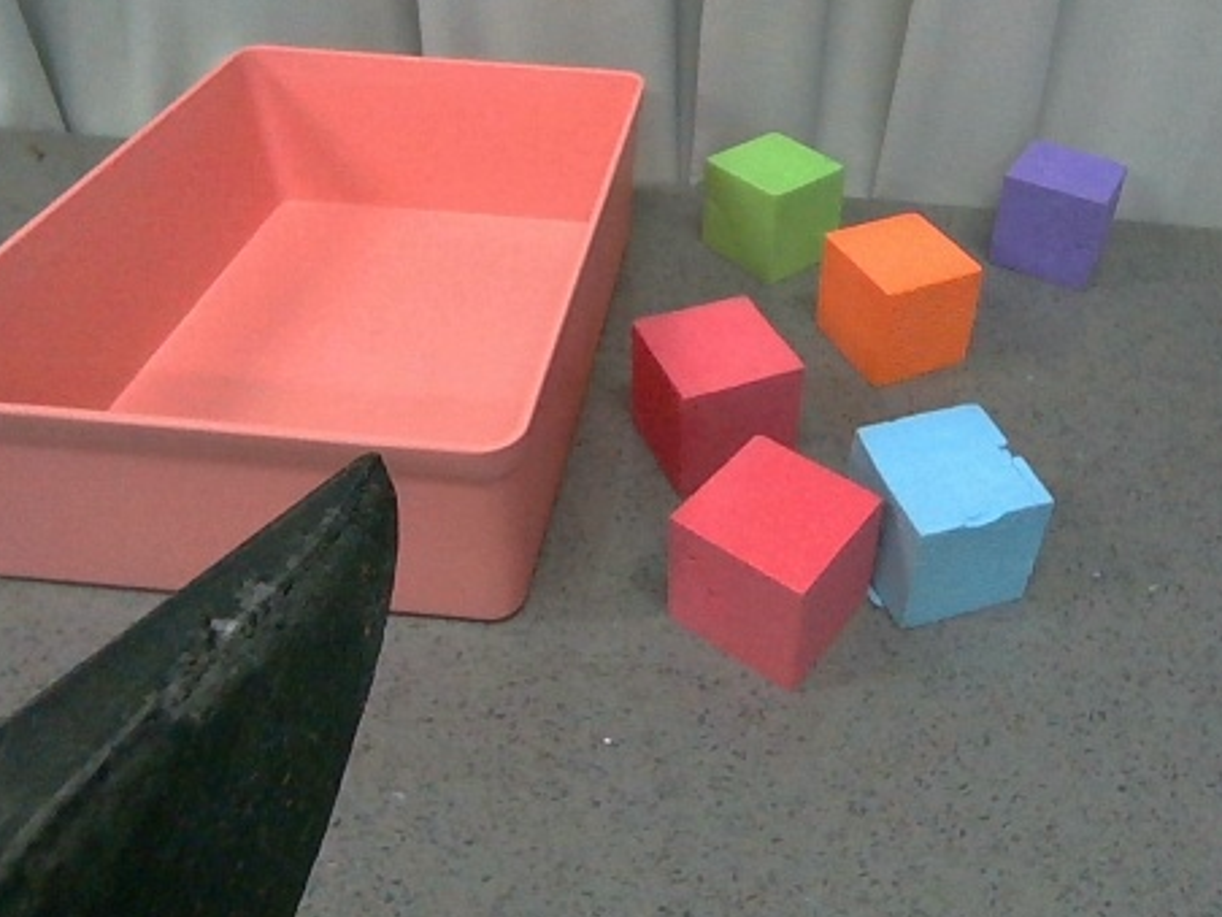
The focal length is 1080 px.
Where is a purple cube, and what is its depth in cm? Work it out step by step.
Location: (1061, 190)
Endpoints: (1037, 275), (1073, 150)
Size in pixels = √((1073 - 1037)² + (275 - 150)²) = 130 px
Actual size ≈ 7.9 cm
Distance from the camera = focal length × actual size / size in pixels = 1080 × 7.9 / 130 = 65.6 cm
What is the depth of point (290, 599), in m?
0.078
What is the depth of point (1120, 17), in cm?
65.9
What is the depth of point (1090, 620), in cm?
44.2
